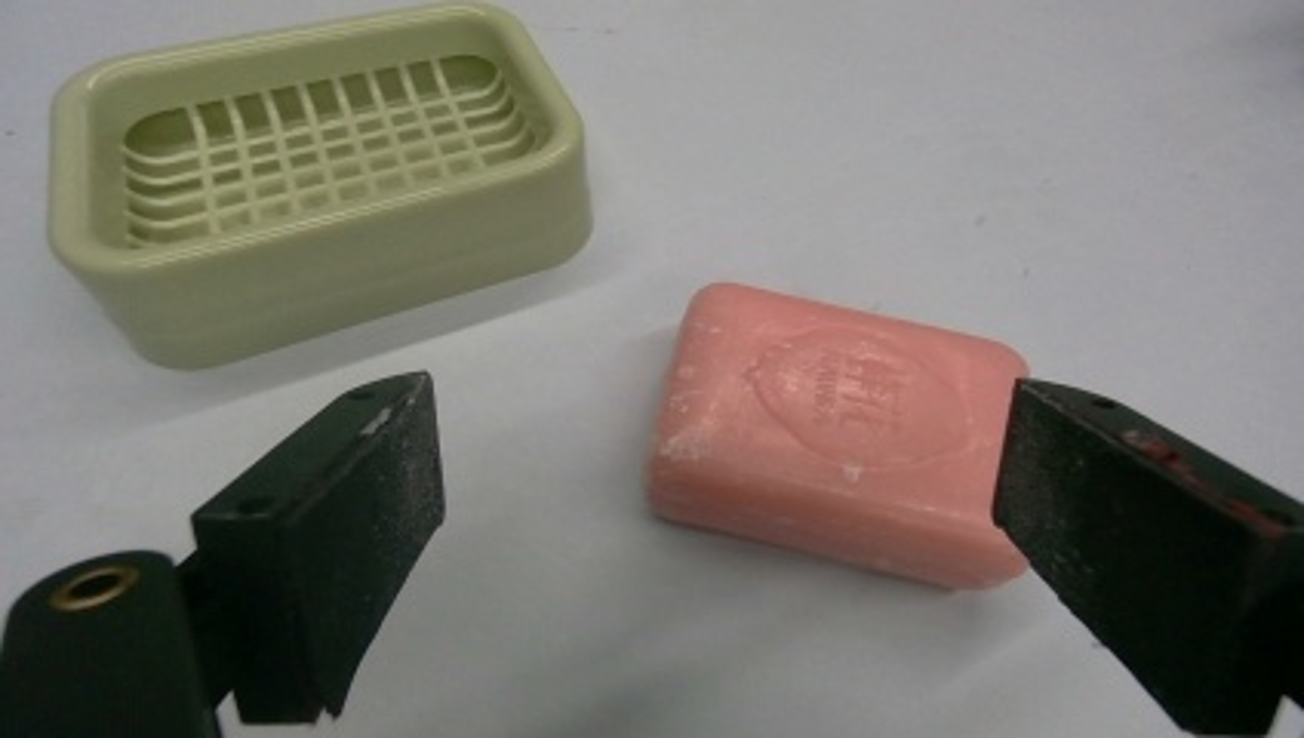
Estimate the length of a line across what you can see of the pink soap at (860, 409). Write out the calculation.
Physical span ≈ 5.3 cm
Edge pixels: (828, 553), (882, 316)
Apparent span = √((882 - 828)² + (553 - 316)²) = 243 px
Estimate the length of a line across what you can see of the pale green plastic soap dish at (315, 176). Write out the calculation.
Physical span ≈ 11.8 cm
Edge pixels: (49, 230), (583, 141)
Apparent span = √((583 - 49)² + (230 - 141)²) = 541 px
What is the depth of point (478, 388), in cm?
16.4
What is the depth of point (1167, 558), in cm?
6.6
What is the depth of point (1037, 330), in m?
0.186
